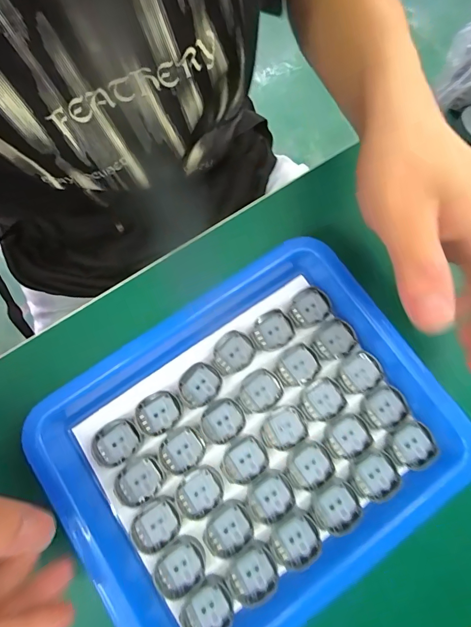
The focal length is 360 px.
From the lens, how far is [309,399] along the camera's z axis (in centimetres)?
23.0

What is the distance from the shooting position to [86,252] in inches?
13.69

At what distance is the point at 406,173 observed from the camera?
6.30 inches

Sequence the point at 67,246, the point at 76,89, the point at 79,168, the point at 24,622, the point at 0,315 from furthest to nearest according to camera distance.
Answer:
1. the point at 0,315
2. the point at 67,246
3. the point at 79,168
4. the point at 76,89
5. the point at 24,622

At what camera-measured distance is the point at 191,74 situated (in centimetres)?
21.6

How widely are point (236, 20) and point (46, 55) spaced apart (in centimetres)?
10.9

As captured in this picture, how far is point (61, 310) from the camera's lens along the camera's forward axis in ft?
1.348

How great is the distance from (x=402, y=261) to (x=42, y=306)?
0.401 m

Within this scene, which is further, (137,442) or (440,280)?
(137,442)

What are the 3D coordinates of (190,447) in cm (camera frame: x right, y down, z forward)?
(-2.7, 8.1, 22.2)

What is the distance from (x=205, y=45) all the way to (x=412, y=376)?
23.3cm

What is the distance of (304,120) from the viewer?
108.4cm

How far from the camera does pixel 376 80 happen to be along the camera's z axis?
189mm

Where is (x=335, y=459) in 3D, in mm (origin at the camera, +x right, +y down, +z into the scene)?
(60, 88, 221)

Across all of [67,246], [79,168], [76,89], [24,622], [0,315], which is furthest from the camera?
[0,315]

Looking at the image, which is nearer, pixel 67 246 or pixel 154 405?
pixel 154 405

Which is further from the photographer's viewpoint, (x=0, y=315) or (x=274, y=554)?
(x=0, y=315)

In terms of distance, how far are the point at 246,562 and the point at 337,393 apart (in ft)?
0.359

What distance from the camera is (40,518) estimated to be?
0.174 m

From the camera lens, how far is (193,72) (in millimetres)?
216

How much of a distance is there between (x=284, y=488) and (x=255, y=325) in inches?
3.91

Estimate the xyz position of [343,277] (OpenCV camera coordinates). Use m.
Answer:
(0.069, -0.023, 0.230)

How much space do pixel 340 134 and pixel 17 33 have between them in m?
1.041
